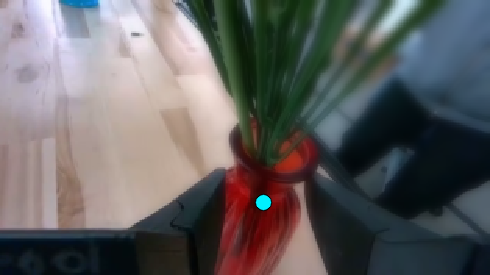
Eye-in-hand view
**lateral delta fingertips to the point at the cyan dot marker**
Left by 0.3 cm

